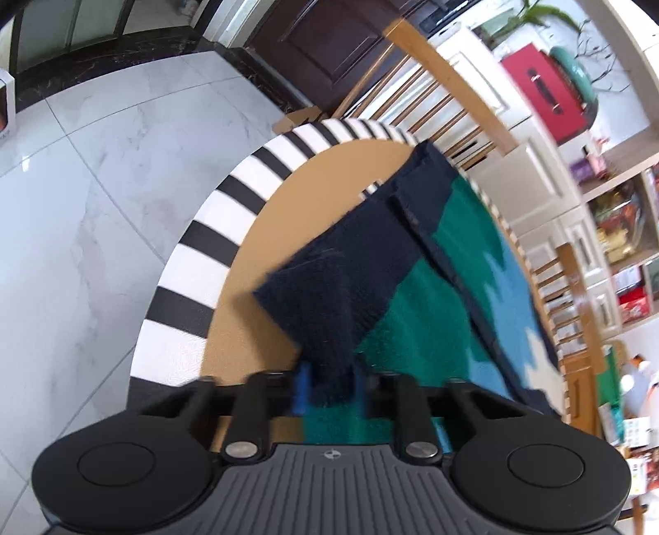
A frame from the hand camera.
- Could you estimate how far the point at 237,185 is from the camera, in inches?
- 7.3 in
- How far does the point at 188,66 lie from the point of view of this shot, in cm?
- 127.6 cm
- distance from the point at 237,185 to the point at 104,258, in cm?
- 86.2 cm
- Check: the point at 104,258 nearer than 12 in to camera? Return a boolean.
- false
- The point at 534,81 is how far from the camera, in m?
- 0.808 m
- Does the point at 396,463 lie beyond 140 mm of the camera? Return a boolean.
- false
